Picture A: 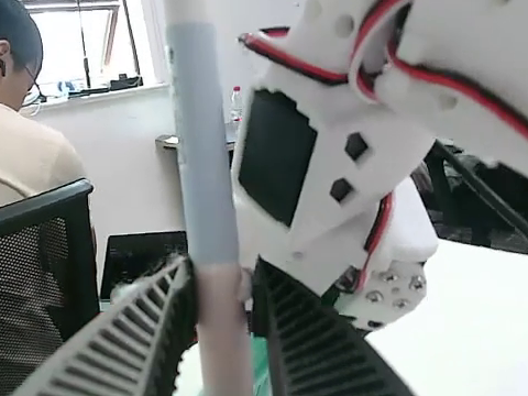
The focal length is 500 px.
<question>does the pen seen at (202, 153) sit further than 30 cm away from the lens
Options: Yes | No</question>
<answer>No</answer>
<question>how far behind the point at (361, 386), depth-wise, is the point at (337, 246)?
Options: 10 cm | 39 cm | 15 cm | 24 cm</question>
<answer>10 cm</answer>
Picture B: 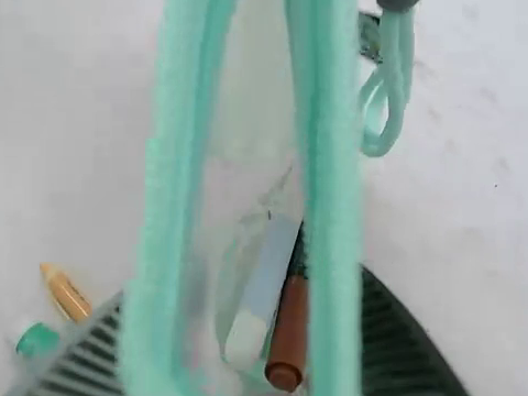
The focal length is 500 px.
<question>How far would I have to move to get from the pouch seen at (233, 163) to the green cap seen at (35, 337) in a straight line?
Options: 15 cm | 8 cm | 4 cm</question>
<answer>15 cm</answer>
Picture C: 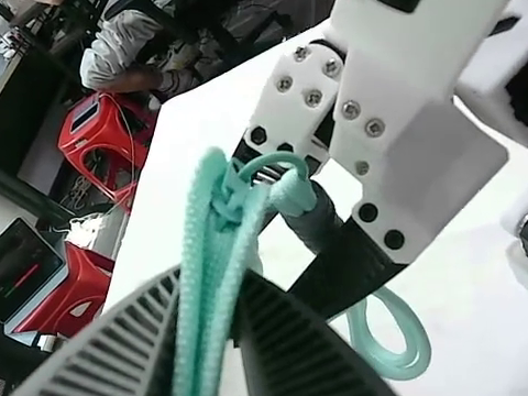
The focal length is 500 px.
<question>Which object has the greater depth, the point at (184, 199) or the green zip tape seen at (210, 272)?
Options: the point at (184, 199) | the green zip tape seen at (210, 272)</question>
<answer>the point at (184, 199)</answer>
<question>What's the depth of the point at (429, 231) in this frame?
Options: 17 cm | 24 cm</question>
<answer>17 cm</answer>
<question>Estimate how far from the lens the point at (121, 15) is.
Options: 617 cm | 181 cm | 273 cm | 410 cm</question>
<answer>181 cm</answer>
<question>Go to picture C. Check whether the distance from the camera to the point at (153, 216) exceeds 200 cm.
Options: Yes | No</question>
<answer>No</answer>
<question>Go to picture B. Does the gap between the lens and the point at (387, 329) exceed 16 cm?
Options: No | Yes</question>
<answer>No</answer>
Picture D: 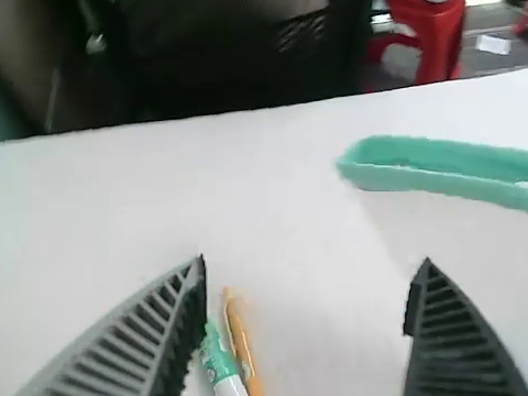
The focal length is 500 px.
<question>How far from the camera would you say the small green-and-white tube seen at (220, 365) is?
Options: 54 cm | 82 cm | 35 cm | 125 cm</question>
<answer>35 cm</answer>
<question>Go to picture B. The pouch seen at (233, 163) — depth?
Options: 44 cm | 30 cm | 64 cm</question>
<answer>30 cm</answer>
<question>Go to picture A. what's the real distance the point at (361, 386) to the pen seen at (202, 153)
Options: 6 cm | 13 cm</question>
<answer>6 cm</answer>
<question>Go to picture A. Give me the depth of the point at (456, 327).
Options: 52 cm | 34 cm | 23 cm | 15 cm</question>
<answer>52 cm</answer>
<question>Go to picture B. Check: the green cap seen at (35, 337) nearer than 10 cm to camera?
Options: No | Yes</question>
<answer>No</answer>
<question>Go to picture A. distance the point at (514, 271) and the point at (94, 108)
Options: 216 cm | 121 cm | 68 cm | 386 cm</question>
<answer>216 cm</answer>
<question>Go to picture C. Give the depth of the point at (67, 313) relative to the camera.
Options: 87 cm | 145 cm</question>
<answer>145 cm</answer>
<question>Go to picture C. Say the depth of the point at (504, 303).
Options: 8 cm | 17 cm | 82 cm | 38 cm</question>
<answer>38 cm</answer>
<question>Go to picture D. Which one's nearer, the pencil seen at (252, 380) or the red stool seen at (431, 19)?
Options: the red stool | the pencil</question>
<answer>the pencil</answer>
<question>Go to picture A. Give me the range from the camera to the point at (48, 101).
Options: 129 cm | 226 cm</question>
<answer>226 cm</answer>
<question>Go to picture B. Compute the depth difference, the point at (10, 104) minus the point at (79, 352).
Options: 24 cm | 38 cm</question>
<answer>24 cm</answer>
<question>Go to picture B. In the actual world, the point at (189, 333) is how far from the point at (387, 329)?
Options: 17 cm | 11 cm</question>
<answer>17 cm</answer>
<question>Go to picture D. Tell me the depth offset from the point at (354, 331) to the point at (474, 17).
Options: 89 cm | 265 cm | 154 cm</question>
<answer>154 cm</answer>
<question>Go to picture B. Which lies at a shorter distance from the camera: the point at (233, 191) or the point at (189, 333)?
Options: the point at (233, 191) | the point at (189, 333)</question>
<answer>the point at (189, 333)</answer>
